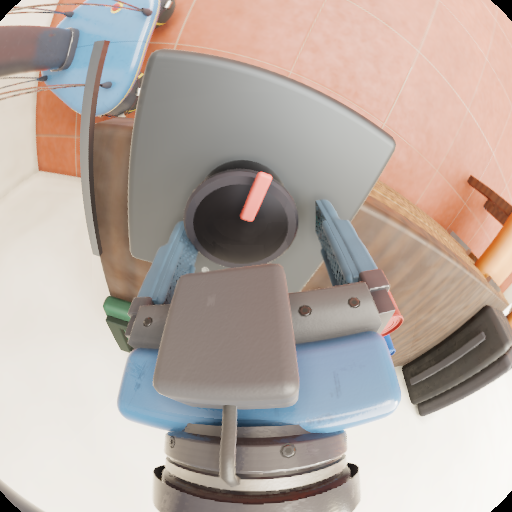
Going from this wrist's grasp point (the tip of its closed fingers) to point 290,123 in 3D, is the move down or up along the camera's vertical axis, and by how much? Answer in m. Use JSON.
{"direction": "up", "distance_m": 0.064}

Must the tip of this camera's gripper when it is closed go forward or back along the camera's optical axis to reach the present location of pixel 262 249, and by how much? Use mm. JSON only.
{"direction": "back", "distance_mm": 20}

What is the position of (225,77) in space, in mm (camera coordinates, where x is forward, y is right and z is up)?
(96, -19, 111)

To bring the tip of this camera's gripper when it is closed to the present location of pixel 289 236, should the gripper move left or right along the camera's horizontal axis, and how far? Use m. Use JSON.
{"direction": "right", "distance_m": 0.024}

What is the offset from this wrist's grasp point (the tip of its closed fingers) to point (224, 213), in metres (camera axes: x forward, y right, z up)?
(-0.039, -0.016, 0.001)

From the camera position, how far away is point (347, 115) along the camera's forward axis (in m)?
0.11

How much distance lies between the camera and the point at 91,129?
104mm

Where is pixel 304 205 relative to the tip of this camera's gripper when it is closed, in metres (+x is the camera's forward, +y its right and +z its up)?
(0.004, 0.041, 0.017)

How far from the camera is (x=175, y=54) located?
82 mm

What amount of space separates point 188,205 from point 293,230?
6.7cm

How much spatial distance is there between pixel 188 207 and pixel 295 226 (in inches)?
2.63

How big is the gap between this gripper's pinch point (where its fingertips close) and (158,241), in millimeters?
93

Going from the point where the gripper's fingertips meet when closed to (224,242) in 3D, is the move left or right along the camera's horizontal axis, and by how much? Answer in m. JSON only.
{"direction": "left", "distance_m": 0.018}

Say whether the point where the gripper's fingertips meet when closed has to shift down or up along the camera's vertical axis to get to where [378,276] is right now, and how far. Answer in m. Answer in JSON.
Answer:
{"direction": "down", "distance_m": 0.033}

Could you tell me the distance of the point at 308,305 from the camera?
6.9 centimetres

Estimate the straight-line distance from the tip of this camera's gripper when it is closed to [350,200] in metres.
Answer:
0.08

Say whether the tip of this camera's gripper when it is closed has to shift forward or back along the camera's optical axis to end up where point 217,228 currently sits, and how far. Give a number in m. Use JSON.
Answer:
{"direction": "back", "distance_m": 0.032}

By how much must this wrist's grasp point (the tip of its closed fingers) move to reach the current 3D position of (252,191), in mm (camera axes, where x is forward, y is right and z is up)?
(-52, 0, 10)

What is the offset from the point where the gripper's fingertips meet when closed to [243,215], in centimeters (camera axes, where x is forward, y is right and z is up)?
(-4.2, -0.5, -0.1)

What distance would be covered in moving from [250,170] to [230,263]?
68 millimetres
